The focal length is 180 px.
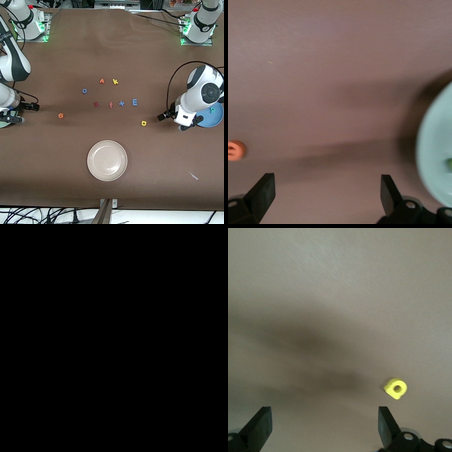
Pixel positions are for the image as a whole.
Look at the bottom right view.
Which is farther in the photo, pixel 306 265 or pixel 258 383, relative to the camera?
pixel 258 383

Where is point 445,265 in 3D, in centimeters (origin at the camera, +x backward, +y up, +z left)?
(-20.8, 8.4, -12.0)

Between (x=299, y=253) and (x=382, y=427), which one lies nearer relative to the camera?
(x=382, y=427)

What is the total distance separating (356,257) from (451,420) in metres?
0.267

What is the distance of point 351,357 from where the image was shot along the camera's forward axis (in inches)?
8.74

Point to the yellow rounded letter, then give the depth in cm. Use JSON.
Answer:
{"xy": [395, 388], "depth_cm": 24.2}

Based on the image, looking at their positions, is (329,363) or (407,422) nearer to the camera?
(329,363)

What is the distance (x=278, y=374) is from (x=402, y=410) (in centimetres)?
17.6

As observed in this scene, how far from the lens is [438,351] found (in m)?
0.235

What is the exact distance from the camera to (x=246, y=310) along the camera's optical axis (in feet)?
0.630

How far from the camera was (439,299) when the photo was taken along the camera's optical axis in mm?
217

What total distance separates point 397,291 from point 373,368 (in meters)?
0.098

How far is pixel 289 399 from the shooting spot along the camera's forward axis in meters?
0.226

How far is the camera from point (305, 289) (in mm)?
195

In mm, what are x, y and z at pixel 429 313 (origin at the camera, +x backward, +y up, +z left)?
(-220, 32, -108)

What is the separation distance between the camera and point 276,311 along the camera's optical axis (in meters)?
0.196

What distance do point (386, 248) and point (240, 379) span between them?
0.221 metres

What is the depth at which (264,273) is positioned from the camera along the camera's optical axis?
0.185m
